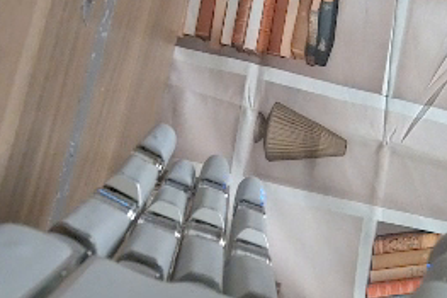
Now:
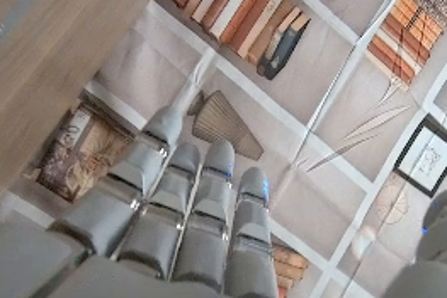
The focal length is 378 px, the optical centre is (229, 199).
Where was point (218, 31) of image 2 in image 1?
[252, 43]
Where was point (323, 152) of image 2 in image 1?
[411, 111]
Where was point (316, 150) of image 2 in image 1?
[403, 113]
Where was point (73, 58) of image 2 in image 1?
[132, 142]
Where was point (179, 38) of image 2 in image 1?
[217, 70]
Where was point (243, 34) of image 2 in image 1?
[279, 33]
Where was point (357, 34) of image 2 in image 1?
out of view
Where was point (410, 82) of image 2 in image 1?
out of view
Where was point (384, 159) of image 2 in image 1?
out of view
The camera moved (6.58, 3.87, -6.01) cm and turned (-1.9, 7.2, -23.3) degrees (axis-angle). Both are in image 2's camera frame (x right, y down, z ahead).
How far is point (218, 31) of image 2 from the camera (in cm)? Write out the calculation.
Same point in image 1: (252, 43)
Lens distortion: small, but non-square pixels can throw off triangulation
Estimated depth: about 59.6 cm
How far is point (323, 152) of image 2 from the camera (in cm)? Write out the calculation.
Same point in image 1: (411, 111)
Lens distortion: small, but non-square pixels can throw off triangulation
Estimated depth: about 64.0 cm
